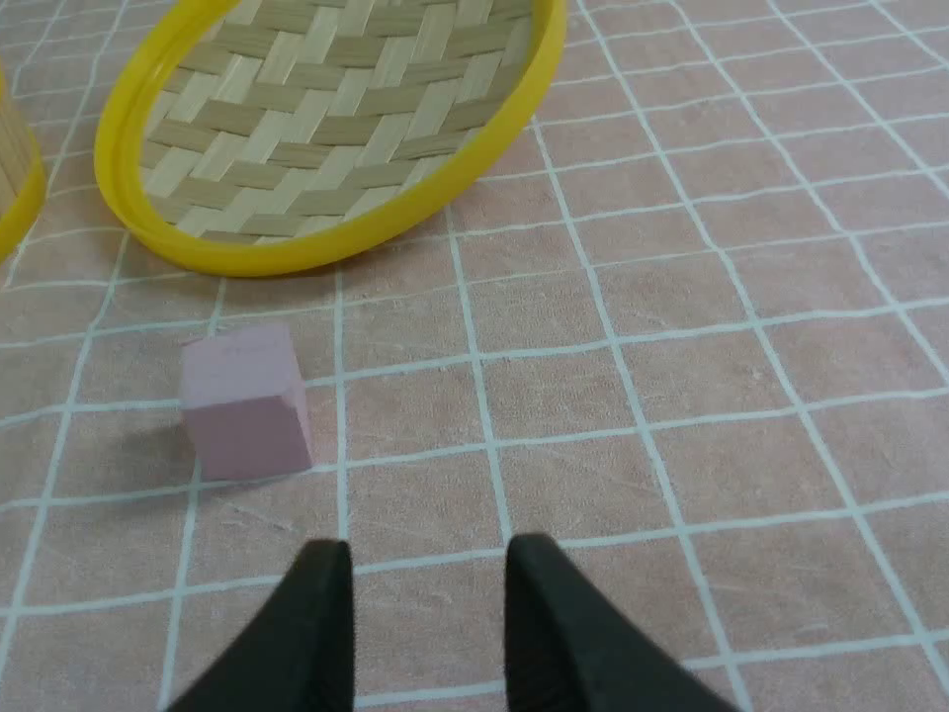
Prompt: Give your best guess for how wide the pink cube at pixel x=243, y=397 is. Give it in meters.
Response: 0.037 m.

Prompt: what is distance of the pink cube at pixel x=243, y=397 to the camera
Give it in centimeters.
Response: 26.8 cm.

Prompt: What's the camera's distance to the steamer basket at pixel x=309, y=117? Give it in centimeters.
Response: 42.6 cm.

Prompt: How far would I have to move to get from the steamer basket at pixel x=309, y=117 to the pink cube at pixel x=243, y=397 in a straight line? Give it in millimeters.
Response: 204 mm.

